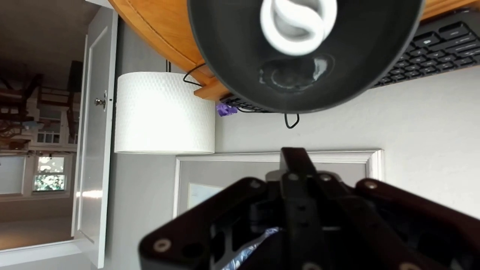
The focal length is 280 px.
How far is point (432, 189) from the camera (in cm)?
48.0
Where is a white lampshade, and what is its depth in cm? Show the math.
Location: (165, 112)
Edge pixels: (164, 153), (166, 72)
Size in pixels = √((166 − 164)² + (153 − 72)²) = 81 px
Physical size ≈ 23.7 cm
Distance from the camera = focal length × physical size / size in pixels = 280 × 23.7 / 81 = 81.9 cm
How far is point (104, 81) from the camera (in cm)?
224.3
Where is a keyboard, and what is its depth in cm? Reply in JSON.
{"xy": [434, 46], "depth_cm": 29.9}
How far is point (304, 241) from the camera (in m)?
0.079
